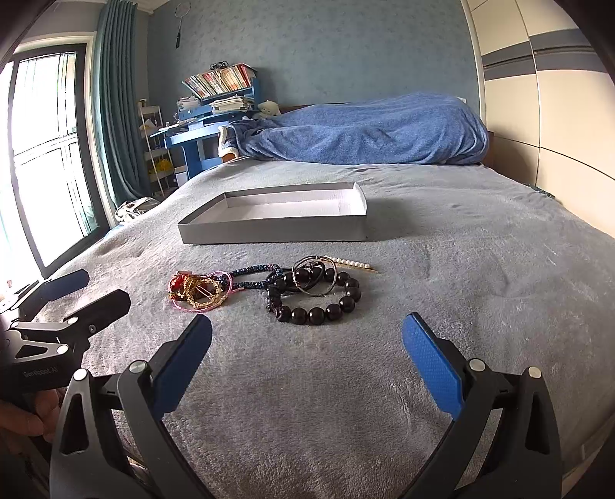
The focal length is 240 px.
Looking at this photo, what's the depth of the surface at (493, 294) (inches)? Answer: Roughly 7.2 in
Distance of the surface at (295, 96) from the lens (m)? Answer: Roughly 1.632 m
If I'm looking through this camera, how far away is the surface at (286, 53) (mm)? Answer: Roughly 1442 mm
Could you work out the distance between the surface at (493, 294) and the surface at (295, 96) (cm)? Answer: Roughly 197.7 cm
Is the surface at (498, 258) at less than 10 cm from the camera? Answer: Nope
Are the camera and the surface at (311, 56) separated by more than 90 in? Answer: Nope
